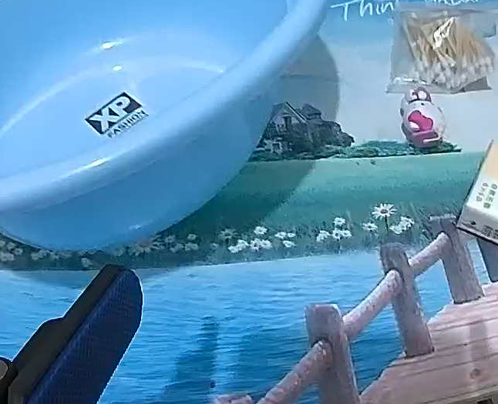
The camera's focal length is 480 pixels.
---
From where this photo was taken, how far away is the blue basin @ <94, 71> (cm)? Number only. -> 31.8
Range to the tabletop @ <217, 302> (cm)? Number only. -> 20.9
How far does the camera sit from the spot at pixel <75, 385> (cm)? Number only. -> 8.1
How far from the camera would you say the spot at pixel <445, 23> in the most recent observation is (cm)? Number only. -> 28.5
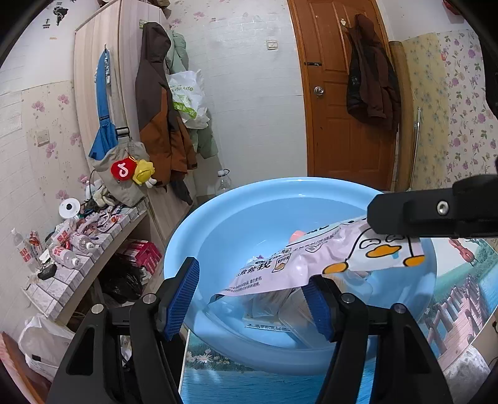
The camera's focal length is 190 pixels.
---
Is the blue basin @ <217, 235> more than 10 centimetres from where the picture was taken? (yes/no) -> yes
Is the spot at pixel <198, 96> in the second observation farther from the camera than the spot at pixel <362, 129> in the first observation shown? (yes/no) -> yes
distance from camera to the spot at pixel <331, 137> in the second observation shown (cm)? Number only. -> 138.8
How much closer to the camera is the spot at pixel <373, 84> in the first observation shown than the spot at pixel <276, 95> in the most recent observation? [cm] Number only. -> 99.3
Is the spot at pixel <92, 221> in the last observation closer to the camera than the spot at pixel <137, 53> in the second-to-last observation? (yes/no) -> no
